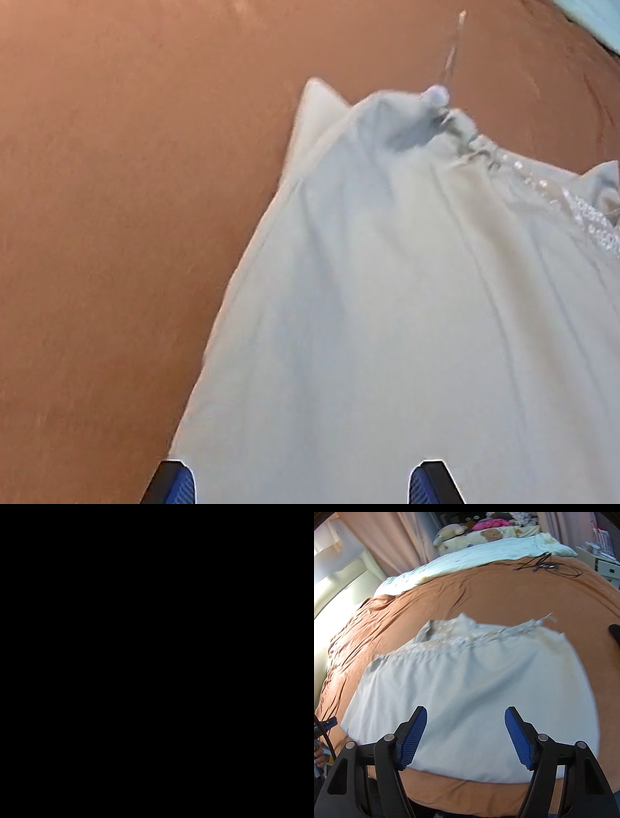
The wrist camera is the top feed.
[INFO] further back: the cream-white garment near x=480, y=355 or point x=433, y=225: Point x=433, y=225
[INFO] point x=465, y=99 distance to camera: 0.43 meters
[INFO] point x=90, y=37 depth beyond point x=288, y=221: 0.04 meters
